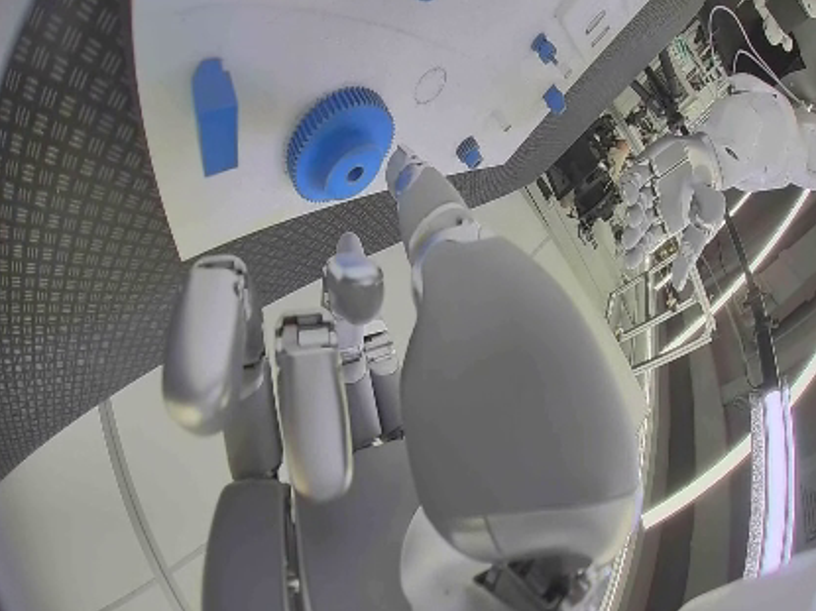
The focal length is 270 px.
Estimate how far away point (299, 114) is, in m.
0.110
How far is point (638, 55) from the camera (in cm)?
33.6
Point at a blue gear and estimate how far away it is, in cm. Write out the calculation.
Location: (341, 142)
Opposite edges: (310, 201), (367, 89)
Span in the image = √((367 − 310)² + (201 − 89)²) = 126 px
True span ≈ 5.7 cm
Distance = focal length × true span / span in the image = 270 × 5.7 / 126 = 12.2 cm
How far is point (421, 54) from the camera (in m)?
0.126
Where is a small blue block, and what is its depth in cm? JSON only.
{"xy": [215, 114], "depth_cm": 5.7}
